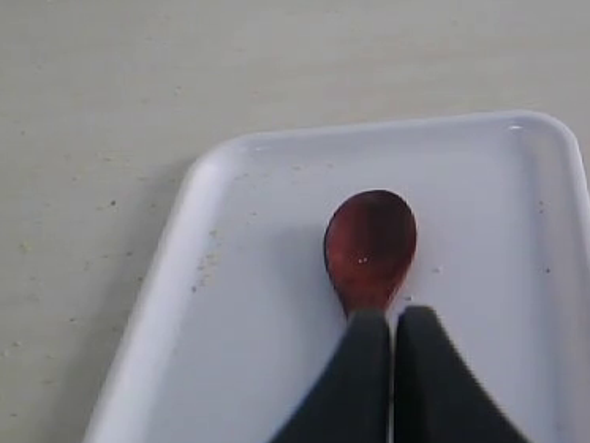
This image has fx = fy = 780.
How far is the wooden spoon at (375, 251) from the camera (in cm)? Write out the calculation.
Physical size ≈ 3.9 cm
Endpoints: (325, 256), (415, 248)
Size in the image = √((415 − 325)² + (256 − 248)²) = 90 px
Distance from the camera = focal length × physical size / size in the image = 780 × 3.9 / 90 = 33.8 cm
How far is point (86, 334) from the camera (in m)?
0.343
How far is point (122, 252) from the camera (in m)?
0.379
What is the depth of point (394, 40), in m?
0.485
